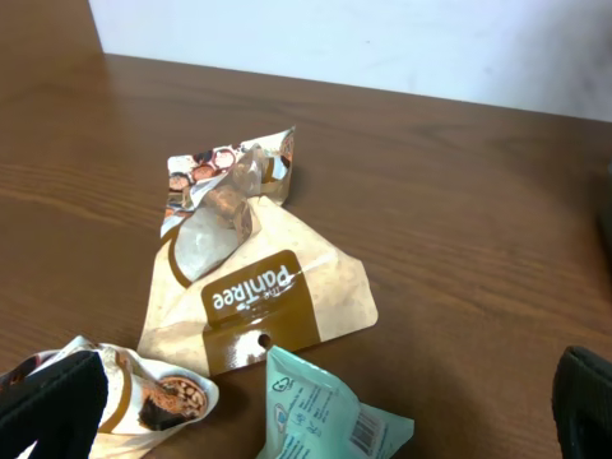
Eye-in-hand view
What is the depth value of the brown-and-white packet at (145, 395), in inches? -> Close to 7.7 in.
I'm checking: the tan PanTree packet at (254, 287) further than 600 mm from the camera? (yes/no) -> no
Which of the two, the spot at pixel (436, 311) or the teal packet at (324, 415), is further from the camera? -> It's the spot at pixel (436, 311).
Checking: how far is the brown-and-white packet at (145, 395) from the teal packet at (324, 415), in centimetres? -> My estimate is 8.5 cm.
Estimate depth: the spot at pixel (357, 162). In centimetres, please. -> Maybe 43.4 cm.
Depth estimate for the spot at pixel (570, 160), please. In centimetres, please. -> It's 44.3 cm away.
